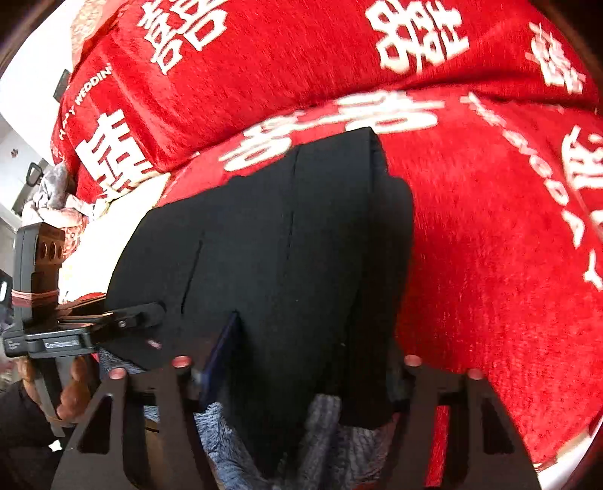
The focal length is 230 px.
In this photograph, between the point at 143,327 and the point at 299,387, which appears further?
the point at 143,327

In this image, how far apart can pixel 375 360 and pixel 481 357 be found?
0.079 meters

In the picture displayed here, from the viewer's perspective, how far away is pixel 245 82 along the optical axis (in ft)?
1.064

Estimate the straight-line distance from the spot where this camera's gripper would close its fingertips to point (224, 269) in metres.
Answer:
0.051

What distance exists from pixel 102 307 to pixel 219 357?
197 millimetres

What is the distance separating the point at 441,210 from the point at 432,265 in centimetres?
4.8

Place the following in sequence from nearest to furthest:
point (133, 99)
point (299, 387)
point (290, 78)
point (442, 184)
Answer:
point (299, 387) < point (442, 184) < point (290, 78) < point (133, 99)

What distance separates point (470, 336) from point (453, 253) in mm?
56

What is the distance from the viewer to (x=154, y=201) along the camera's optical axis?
461 millimetres

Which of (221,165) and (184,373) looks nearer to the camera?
(184,373)

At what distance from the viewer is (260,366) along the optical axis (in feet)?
0.325

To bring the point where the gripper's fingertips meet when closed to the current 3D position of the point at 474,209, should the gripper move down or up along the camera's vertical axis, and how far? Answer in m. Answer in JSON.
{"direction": "up", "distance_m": 0.072}

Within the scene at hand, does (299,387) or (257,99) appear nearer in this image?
(299,387)

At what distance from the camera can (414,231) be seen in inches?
5.86

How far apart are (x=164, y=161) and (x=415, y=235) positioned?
0.621 m

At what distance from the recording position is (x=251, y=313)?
108mm

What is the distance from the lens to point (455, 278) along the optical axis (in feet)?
0.397

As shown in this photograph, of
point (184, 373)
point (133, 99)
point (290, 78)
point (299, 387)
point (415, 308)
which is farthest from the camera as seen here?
point (133, 99)

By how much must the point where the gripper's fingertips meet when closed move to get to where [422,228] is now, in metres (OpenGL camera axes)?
(0.089, 0.056, -0.018)

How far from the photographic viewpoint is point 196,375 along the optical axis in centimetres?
7.0

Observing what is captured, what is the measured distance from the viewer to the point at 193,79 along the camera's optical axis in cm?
32.6

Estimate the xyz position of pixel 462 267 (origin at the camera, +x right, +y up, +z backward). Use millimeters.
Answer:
(107, -7, -121)

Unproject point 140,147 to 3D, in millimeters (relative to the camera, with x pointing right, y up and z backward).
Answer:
(-438, 307, -493)

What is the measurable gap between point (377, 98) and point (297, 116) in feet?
0.475

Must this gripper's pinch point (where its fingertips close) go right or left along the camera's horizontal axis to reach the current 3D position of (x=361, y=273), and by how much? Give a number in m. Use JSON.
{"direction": "right", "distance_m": 0.027}

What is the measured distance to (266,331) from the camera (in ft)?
0.334

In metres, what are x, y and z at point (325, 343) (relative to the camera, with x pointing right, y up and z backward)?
(0.013, -0.036, -0.092)
